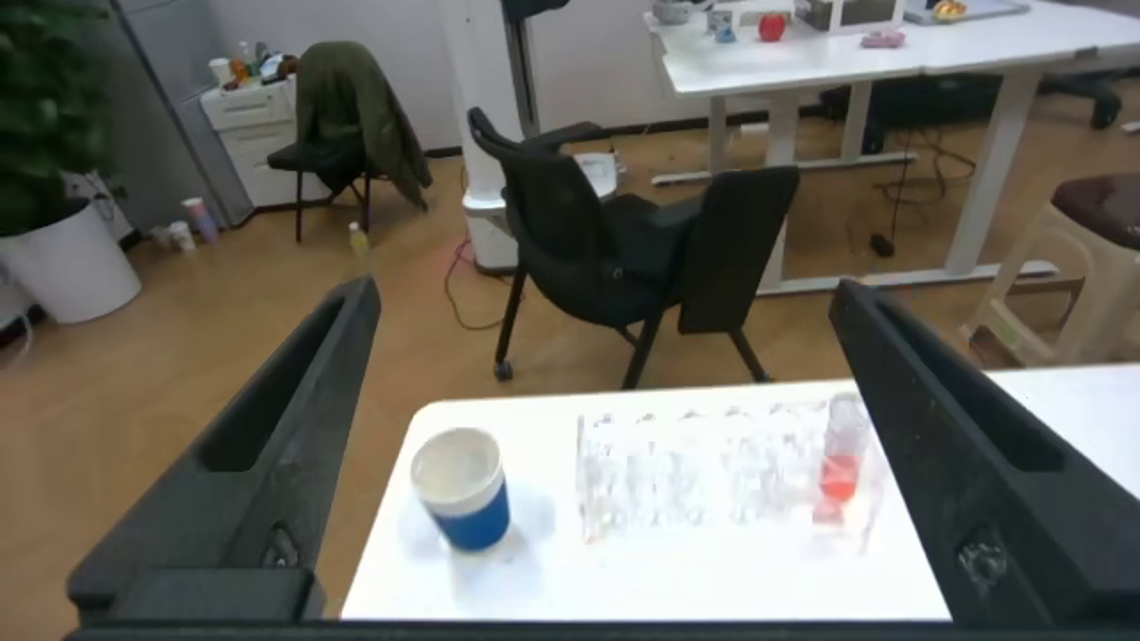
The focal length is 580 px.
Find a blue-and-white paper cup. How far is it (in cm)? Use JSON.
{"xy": [456, 463], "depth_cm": 46.9}
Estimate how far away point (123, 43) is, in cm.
238.2
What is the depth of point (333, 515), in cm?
143.2
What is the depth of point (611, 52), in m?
2.98
